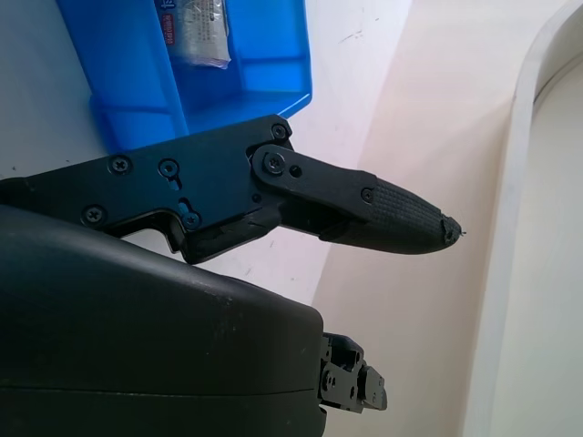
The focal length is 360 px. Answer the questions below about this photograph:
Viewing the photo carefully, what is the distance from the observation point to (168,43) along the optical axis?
0.23 meters

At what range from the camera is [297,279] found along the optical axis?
0.52 metres

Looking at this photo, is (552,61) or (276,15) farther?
(552,61)

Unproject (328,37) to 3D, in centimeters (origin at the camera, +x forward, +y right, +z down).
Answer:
(47.3, 3.9, -24.1)

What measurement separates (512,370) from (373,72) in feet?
2.14

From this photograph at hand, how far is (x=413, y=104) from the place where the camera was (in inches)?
39.53

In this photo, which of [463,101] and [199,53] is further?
[463,101]

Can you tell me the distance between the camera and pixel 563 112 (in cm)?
84.5

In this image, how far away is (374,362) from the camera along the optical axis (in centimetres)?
79.2

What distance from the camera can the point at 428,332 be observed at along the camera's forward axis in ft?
2.53

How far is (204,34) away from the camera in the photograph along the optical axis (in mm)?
227

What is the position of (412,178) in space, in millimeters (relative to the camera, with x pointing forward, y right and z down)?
(942, 297, -107)

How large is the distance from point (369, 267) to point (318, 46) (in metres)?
0.55

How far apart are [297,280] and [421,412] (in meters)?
0.45

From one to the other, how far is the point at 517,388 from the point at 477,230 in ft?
1.10

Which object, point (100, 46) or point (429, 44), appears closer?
point (100, 46)

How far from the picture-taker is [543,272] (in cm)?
75.8
